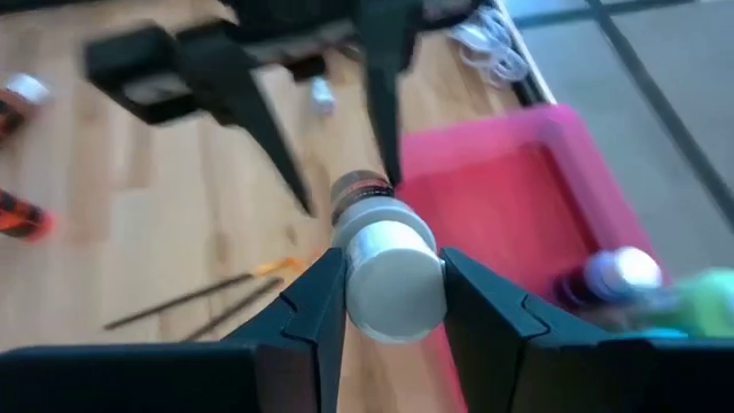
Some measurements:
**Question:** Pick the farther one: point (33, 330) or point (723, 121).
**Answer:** Point (723, 121)

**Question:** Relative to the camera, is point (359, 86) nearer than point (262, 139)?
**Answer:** No

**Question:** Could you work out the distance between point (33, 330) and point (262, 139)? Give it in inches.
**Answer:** 12.7 inches

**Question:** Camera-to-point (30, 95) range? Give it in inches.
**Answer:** 15.4 inches

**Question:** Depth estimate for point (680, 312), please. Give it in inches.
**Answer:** 8.5 inches

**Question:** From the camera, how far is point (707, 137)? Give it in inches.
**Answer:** 56.5 inches

